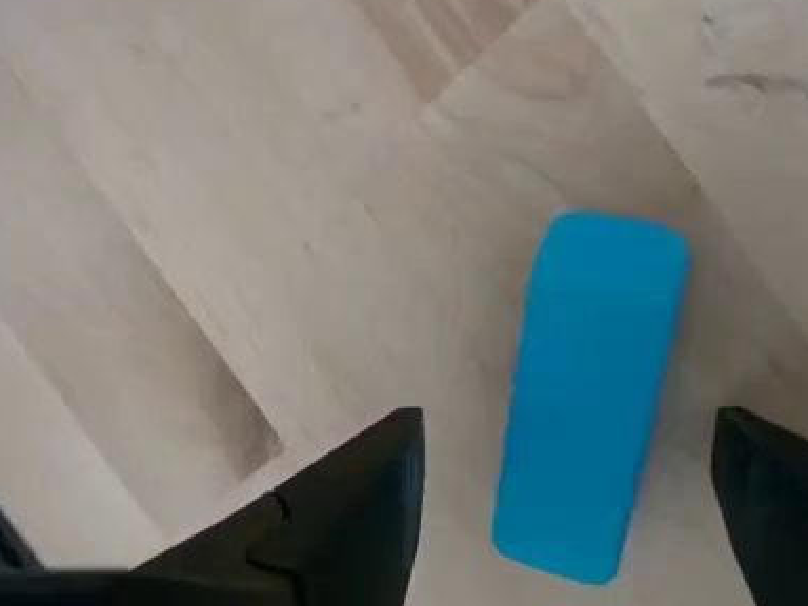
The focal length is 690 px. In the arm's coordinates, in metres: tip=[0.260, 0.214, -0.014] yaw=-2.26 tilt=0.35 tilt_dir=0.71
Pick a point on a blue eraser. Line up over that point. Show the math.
Blue eraser: pixel (592, 392)
Where the gripper would land: (572, 432)
Error right in the picture: about 0.005 m
Error up in the picture: about 0.010 m
Picture right, in the arm's axes = (cos(yaw), sin(yaw)) = (cos(-2.26), sin(-2.26)) = (-0.636, -0.772)
Picture up, in the arm's axes = (-sin(yaw), cos(yaw)) = (0.772, -0.636)
Move = error right * picture right + error up * picture up = 0.005 * (-0.636, -0.772) + 0.010 * (0.772, -0.636) = (0.005, -0.010) m
New position = tip + move = (0.260, 0.214) + (0.005, -0.010) = (0.265, 0.204) m
Distance to move = sqrt(0.005^2 + (-0.010)^2) = 0.011 m
Lined up before moving (within 0.02 m)? 0.011 < 0.02, so yes
